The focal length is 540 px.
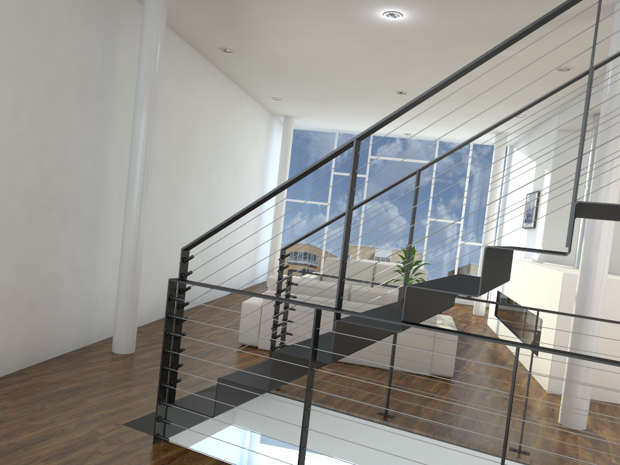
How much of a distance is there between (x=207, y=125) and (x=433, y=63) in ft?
7.25

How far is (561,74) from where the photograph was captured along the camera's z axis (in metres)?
4.33

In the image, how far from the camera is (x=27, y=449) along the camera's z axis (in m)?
2.11

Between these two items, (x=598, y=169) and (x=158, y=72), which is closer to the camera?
(x=598, y=169)

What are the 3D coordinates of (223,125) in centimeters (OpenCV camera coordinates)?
(-92, -128, 570)

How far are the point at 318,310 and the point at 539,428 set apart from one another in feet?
5.93

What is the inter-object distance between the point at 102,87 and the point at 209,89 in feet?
6.05

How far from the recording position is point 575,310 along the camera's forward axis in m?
3.08

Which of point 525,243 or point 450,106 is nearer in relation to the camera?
point 450,106

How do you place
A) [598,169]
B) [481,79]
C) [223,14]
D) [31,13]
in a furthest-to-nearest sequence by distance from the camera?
1. [481,79]
2. [223,14]
3. [598,169]
4. [31,13]

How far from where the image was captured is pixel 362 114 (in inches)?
266

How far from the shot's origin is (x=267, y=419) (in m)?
3.16

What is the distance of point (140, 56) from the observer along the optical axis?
345 centimetres

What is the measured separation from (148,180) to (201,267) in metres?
2.13

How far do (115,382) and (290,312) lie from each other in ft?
4.61

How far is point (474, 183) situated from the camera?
805 centimetres

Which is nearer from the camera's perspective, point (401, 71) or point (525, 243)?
point (401, 71)

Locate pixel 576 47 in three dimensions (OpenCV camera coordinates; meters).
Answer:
(1.85, -1.38, 3.72)

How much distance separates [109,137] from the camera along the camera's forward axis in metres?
3.62

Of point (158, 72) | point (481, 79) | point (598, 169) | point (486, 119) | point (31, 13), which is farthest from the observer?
point (486, 119)

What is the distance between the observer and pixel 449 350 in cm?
379

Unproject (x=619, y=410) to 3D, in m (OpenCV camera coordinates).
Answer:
(2.02, 1.07, 3.51)

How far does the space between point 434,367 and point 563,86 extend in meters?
2.11
